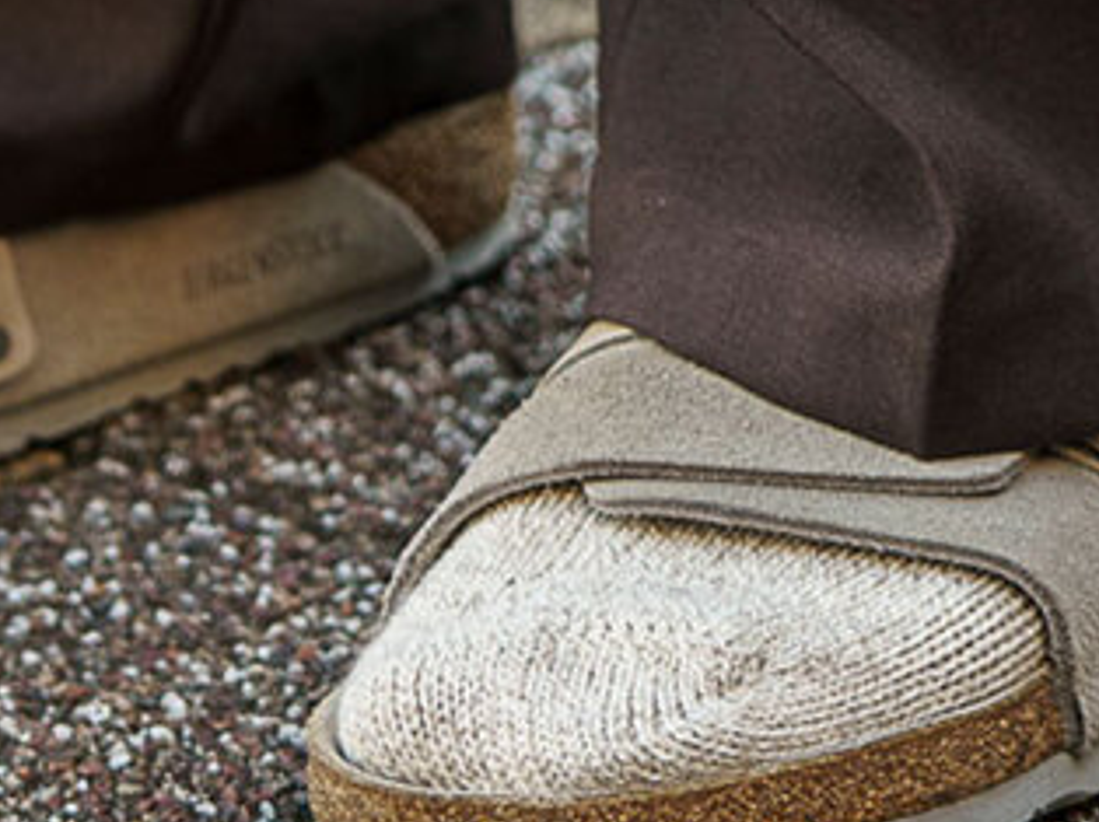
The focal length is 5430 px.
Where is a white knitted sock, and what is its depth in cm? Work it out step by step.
Position in the image: (666, 652)
Opposite edges: (344, 687), (1037, 631)
Apparent size = √((1037 − 344)² + (687 − 631)²) = 695 px
Physical size ≈ 11.3 cm
Distance from the camera = focal length × physical size ÷ apparent size = 5430 × 11.3 ÷ 695 = 88.3 cm
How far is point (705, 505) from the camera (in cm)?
90.1
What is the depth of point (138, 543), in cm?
101.3
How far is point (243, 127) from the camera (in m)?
1.057
